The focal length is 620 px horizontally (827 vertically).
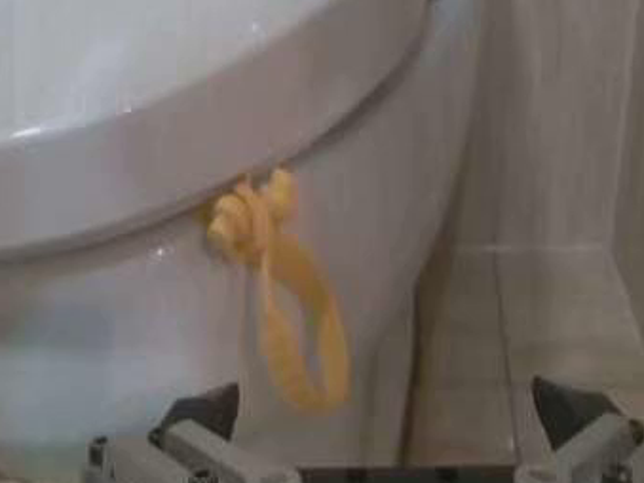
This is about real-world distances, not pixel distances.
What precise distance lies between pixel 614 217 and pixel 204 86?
0.83 meters

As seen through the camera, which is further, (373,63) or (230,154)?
(373,63)

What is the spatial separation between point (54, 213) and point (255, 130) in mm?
83

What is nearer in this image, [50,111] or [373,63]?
[50,111]

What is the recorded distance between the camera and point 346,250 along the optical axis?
13.04 inches

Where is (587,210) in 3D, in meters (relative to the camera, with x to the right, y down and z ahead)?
(0.412, -0.037, 0.922)

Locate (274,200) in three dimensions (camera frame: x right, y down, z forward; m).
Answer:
(-0.021, -0.014, 0.274)

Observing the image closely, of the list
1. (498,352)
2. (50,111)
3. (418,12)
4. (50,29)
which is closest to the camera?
(50,111)

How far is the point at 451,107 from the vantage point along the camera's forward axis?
46.7cm

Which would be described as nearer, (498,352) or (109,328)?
(109,328)

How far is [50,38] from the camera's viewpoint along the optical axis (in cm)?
29.2

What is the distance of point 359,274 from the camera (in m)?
0.34

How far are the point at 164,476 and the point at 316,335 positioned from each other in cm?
18.4

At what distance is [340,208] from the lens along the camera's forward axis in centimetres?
32.2

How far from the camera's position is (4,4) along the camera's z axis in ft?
1.08

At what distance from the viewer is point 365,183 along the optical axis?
339 millimetres

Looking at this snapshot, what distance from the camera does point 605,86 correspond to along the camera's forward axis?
861 mm

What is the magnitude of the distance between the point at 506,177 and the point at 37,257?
0.80 metres

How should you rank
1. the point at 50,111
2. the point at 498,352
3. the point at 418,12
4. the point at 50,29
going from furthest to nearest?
the point at 498,352 > the point at 418,12 > the point at 50,29 > the point at 50,111

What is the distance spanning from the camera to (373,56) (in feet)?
1.04

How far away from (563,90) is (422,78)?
566mm

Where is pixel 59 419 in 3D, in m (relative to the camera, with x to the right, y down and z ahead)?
(-0.109, 0.055, 0.264)

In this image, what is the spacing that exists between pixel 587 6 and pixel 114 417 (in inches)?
31.29
